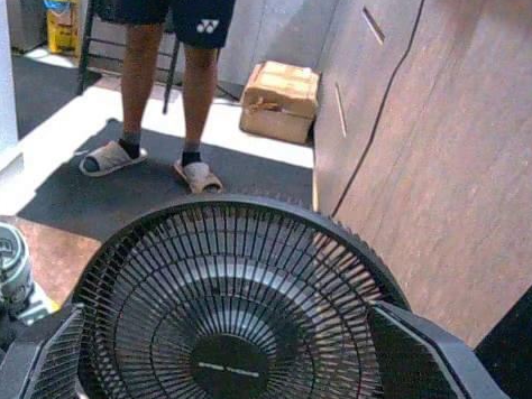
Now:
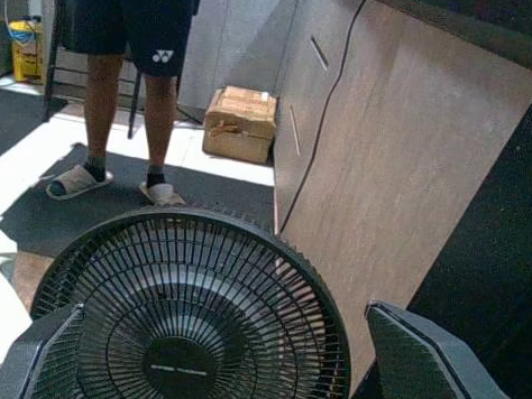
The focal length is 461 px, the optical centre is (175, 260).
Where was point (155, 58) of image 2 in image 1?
[199, 29]
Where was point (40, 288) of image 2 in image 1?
[84, 277]
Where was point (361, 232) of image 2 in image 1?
[423, 224]
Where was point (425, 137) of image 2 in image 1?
[515, 120]
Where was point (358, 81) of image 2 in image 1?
[424, 56]
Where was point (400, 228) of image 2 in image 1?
[475, 222]
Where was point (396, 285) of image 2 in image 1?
[470, 284]
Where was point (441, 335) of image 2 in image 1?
on the gripper
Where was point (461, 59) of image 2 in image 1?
out of view
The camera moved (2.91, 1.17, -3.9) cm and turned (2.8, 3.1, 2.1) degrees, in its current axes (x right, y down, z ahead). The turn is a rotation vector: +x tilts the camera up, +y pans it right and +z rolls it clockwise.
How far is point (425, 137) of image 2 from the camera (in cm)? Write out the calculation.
Match in image 1: (515, 120)
Lens distortion: small
With the camera's turn undone = (515, 120) rotated by (-2.8, -3.1, -2.1) degrees = (469, 138)
Shift in x = 469 - 425 = 44 px
Pixels from centre = 469 - 175 = 294 px
Depth = (focal length × move right - pixels from centre × move ahead) / shift = (461 × 2.91 - 294 × (-3.9)) / 44 = (1341.51 - (-1146.6)) / 44 = 2488.11 / 44 = 56.5 cm
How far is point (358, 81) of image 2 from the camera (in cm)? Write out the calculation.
Match in image 1: (424, 56)
Lens distortion: small
With the camera's turn undone = (424, 56) rotated by (-2.8, -3.1, -2.1) degrees = (381, 79)
Shift in x = 381 - 358 = 23 px
Pixels from centre = 381 - 175 = 206 px
Depth = (focal length × move right - pixels from centre × move ahead) / shift = (461 × 2.91 - 206 × (-3.9)) / 23 = (1341.51 - (-803.4)) / 23 = 2144.91 / 23 = 93.3 cm
